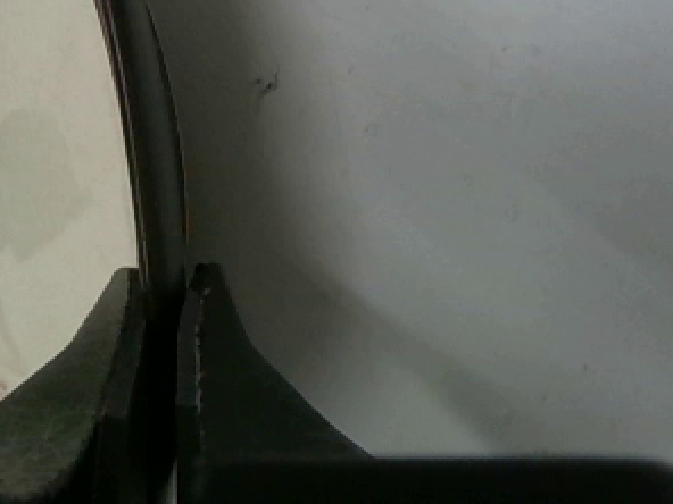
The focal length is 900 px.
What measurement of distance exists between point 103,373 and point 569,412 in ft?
0.255

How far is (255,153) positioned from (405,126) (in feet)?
0.116

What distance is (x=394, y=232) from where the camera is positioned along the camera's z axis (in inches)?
6.31

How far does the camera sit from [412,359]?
0.161 metres

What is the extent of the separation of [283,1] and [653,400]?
0.094m

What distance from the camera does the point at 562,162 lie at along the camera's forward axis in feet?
0.461

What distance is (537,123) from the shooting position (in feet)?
0.465

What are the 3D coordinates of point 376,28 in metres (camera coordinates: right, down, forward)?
(0.007, -0.039, 0.157)

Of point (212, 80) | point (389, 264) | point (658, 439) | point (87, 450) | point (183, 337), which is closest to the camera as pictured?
point (87, 450)

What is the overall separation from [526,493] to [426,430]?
0.128 meters

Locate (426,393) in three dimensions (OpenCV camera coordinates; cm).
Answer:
(1.5, 2.4, 16.0)

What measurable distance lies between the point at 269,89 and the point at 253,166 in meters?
0.016

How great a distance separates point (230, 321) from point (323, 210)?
2.24 inches

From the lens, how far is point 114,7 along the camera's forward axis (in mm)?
122

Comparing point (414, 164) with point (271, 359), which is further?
point (271, 359)

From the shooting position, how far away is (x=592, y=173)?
0.452ft

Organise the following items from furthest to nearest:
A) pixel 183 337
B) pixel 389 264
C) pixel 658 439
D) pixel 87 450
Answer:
pixel 389 264
pixel 658 439
pixel 183 337
pixel 87 450

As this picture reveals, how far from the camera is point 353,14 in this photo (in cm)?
16.0

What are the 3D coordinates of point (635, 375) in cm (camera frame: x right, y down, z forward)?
(4.2, 1.7, 13.8)

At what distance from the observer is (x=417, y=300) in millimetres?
159

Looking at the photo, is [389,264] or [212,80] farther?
[212,80]

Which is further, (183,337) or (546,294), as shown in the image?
(546,294)

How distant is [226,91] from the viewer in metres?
0.181
